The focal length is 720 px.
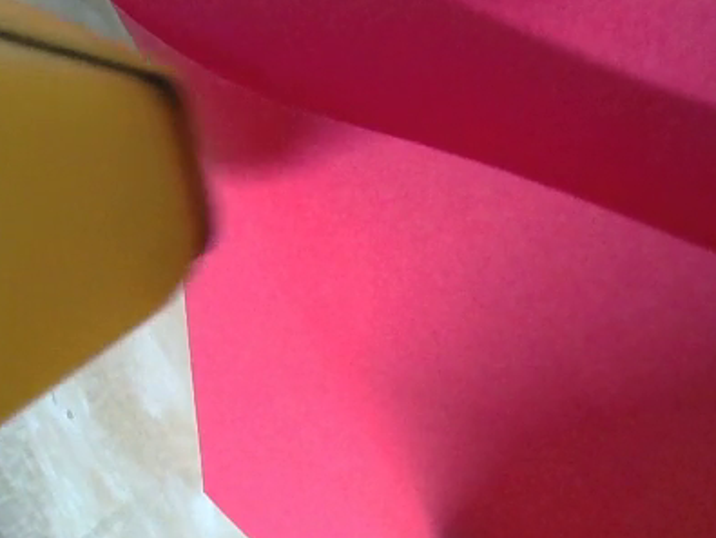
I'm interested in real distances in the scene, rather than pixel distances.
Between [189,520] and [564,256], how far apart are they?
123 millimetres

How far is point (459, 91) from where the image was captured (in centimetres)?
6.5

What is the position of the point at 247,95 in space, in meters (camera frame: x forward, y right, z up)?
(0.089, -0.013, 0.021)

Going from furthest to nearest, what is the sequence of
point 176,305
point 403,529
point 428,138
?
point 176,305 → point 403,529 → point 428,138

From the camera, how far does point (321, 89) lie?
7.9 cm

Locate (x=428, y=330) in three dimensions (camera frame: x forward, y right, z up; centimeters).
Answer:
(7.6, 0.8, -0.7)

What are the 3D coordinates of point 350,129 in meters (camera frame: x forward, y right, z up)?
(0.077, -0.001, 0.015)

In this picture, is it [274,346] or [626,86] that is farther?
[274,346]

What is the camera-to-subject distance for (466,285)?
0.070 metres

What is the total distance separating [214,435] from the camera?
0.422ft

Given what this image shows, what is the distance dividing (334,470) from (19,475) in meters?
0.221

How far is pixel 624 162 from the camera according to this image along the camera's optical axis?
0.179 ft

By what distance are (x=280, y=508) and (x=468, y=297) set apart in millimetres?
64

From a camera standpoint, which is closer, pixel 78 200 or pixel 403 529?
pixel 78 200

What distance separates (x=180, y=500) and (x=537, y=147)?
0.126 meters

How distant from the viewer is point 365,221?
7.9 centimetres

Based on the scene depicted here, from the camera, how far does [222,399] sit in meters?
0.121

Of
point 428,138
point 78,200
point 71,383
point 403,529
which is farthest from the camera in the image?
point 71,383

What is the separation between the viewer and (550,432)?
0.221 feet

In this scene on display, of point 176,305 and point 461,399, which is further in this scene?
point 176,305

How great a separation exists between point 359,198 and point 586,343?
0.098ft

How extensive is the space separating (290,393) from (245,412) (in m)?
0.017

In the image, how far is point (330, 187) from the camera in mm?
82
